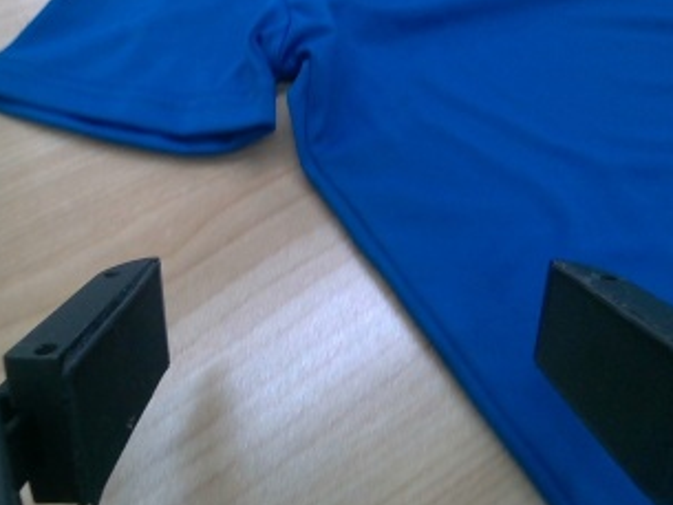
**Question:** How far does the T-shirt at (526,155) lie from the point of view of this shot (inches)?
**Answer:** It's roughly 6.3 inches from the lens.

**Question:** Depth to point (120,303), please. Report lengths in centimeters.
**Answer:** Maybe 7.7 centimeters.

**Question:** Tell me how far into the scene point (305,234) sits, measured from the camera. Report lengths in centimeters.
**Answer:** About 14.3 centimeters from the camera.

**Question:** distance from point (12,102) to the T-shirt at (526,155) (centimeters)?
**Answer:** ~18.2 centimeters

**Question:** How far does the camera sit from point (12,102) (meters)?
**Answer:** 0.166 meters or so.

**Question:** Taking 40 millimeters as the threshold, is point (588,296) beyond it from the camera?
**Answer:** yes

